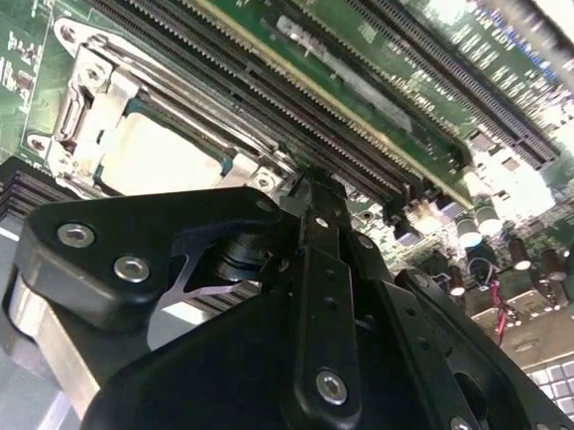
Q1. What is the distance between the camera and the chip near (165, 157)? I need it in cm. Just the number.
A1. 15.0

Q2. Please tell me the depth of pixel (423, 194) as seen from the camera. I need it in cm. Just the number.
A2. 13.9

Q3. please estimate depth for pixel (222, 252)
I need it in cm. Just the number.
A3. 11.0

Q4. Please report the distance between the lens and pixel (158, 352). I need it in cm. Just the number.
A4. 6.6

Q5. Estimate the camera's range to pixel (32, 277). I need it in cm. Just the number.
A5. 7.1

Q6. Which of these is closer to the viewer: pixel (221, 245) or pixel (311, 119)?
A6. pixel (221, 245)

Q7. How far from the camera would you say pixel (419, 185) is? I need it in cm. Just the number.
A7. 14.2

